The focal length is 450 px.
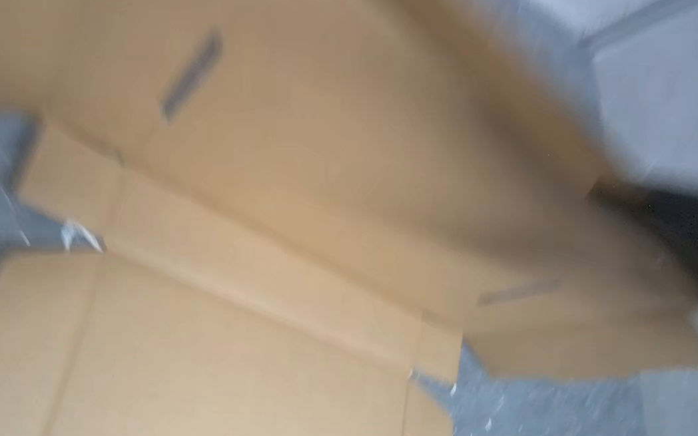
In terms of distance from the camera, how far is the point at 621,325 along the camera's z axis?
14.04 inches

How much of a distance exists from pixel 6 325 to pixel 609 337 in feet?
1.29

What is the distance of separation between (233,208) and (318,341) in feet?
0.37

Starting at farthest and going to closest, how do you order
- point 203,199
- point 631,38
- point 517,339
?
point 631,38 → point 517,339 → point 203,199

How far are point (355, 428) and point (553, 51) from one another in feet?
1.98

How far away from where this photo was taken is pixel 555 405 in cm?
54.7

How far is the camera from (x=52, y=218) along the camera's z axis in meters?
0.21

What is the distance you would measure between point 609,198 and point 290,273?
7.27 inches

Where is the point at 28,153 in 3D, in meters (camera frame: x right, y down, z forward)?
(-0.173, -0.035, 0.213)

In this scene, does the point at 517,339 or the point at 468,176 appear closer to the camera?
the point at 468,176

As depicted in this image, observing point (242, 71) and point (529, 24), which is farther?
point (529, 24)

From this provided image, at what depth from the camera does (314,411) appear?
1.025 ft

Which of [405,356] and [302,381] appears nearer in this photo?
[302,381]

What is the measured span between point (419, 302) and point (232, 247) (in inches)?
6.71

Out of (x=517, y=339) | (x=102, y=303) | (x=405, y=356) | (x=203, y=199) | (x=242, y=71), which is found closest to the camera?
(x=242, y=71)

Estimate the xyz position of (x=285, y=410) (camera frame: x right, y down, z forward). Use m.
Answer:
(-0.044, 0.123, 0.296)

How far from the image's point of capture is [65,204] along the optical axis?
222 millimetres

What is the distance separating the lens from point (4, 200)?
0.20m

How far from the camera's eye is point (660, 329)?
0.34 m

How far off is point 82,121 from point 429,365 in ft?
1.08

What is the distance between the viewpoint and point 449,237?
11.62 inches

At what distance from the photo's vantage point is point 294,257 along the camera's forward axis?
0.33m

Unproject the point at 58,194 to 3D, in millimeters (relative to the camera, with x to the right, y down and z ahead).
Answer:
(-160, -14, 220)
